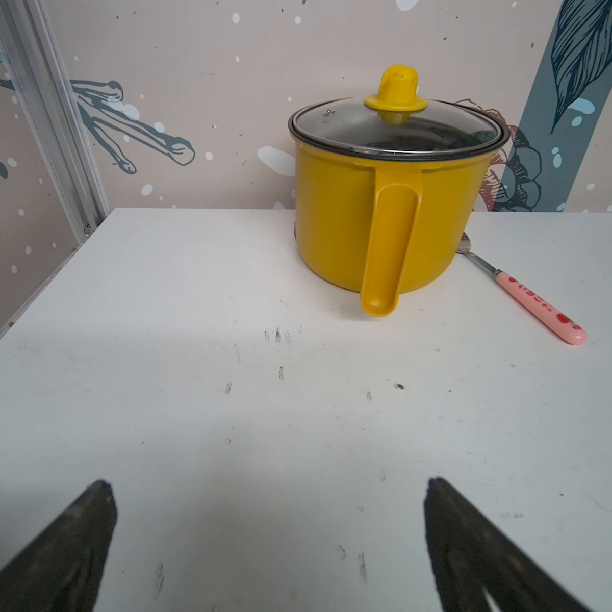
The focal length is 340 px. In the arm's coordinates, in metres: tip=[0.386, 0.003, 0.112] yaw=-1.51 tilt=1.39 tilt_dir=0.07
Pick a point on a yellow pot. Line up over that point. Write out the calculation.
Yellow pot: pixel (392, 156)
Spot straight below the gripper: (272, 606)
Gap right in the picture ≈ 0.084 m
Gap up in the picture ≈ 0.190 m
Picture right, in the arm's axes = (cos(yaw), sin(yaw)) = (cos(-1.51), sin(-1.51)) = (0.061, -0.998)
Picture up, in the arm's axes = (-sin(yaw), cos(yaw)) = (0.998, 0.061)
Move = gap right × picture right + gap up × picture up = 0.084 × (0.061, -0.998) + 0.190 × (0.998, 0.061) = (0.195, -0.072) m
New position = tip + move = (0.386, 0.003) + (0.195, -0.072) = (0.581, -0.069) m
Distance to move = √(0.195² + (-0.072)²) = 0.208 m
Lined up before moving (within 0.02 m)? 0.208 ≥ 0.02, so no
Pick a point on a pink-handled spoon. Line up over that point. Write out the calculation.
Pink-handled spoon: pixel (552, 317)
Spot straight below the gripper: (272, 606)
Gap right in the picture ≈ 0.225 m
Gap up in the picture ≈ 0.165 m
Picture right, in the arm's axes = (cos(yaw), sin(yaw)) = (cos(-1.51), sin(-1.51)) = (0.061, -0.998)
Picture up, in the arm's axes = (-sin(yaw), cos(yaw)) = (0.998, 0.061)
Move = gap right × picture right + gap up × picture up = 0.225 × (0.061, -0.998) + 0.165 × (0.998, 0.061) = (0.178, -0.214) m
New position = tip + move = (0.386, 0.003) + (0.178, -0.214) = (0.564, -0.211) m
Distance to move = √(0.178² + (-0.214)²) = 0.278 m
Lined up before moving (within 0.02 m)? 0.278 ≥ 0.02, so no
